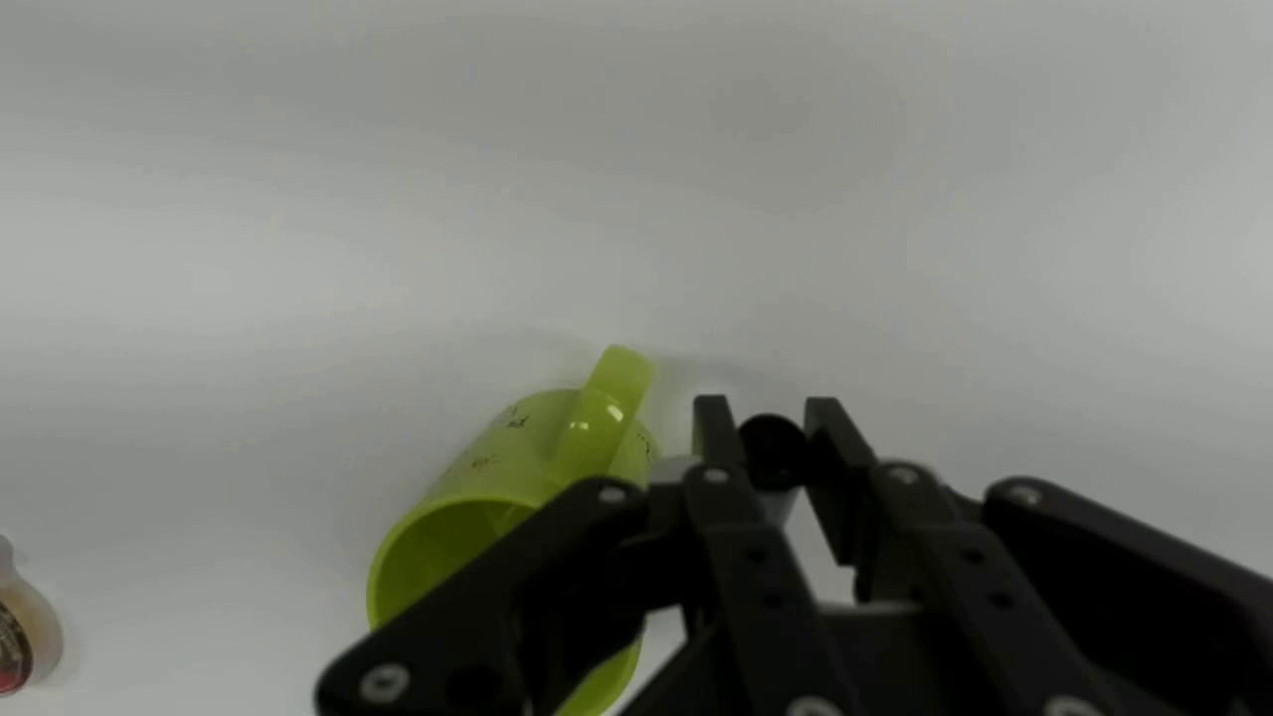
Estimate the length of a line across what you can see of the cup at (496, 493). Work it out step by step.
Actual span ≈ 9.2 cm
Endpoints: (371, 568), (635, 411)
Apparent span = √((635 − 371)² + (568 − 411)²) = 307 px
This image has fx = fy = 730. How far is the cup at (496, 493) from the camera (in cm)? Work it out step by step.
Distance = focal length × actual span / apparent span = 730 × 9.2 / 307 = 21.9 cm
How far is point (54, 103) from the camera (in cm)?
29.0
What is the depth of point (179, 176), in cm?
29.2
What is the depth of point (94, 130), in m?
0.291
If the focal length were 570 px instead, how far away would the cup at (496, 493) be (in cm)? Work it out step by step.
Distance = focal length × actual span / apparent span = 570 × 9.2 / 307 = 17.1 cm
